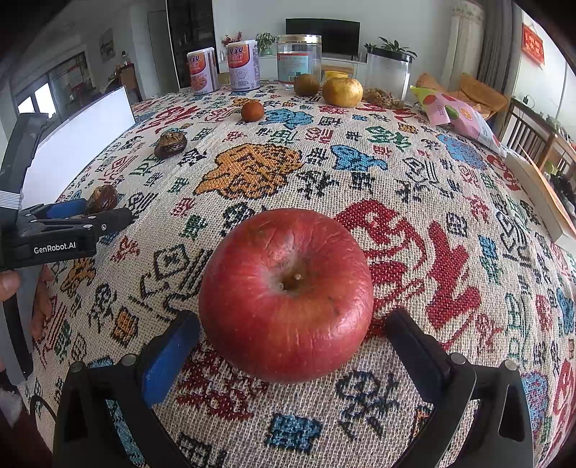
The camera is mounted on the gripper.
Estimate the distance between the camera and pixel 399,155. Report lengths in centimetres. Leave out the unit. Answer: 20.1
Which one is more distant from the lens: pixel 323,423 or pixel 307,139? Answer: pixel 307,139
Is pixel 187,307 nearer the camera than pixel 144,183 is? Answer: yes
What distance separates pixel 209,420 from the camera (centimetres)? Leave out the unit. Answer: 7.6
Need depth of pixel 403,256 from the camera. Report lengths in centimetres. Leave out the unit. Answer: 12.9
How far is pixel 307,139 located from pixel 144,183 (centimetres)? Leave out the unit. Answer: 18.1
